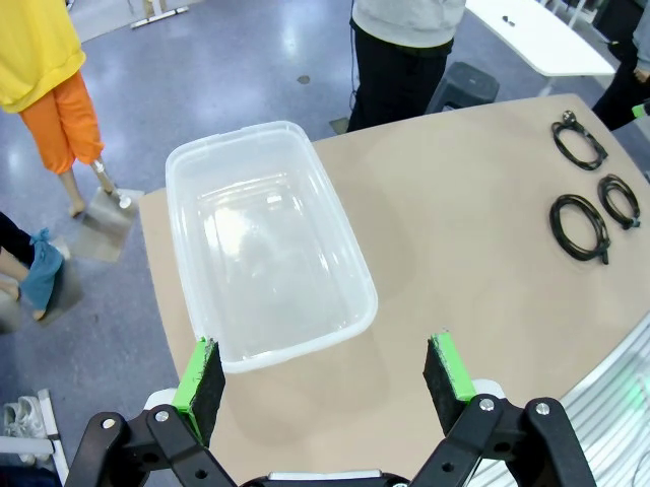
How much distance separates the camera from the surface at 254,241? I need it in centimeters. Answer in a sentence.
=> The distance between the lens and the surface at 254,241 is 55.7 centimeters.
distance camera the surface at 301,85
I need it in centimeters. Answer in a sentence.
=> The surface at 301,85 appears at a camera distance of 202.5 centimeters.
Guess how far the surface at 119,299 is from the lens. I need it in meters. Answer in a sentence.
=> The surface at 119,299 has a depth from the camera of 1.391 meters.
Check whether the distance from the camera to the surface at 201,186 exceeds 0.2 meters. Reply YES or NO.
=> YES.
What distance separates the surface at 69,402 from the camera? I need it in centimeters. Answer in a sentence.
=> Along the camera's viewing axis, the surface at 69,402 is 116.3 centimeters out.
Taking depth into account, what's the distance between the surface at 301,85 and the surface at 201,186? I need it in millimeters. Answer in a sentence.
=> Between the surface at 301,85 and the surface at 201,186, the distance is 1703 millimeters.
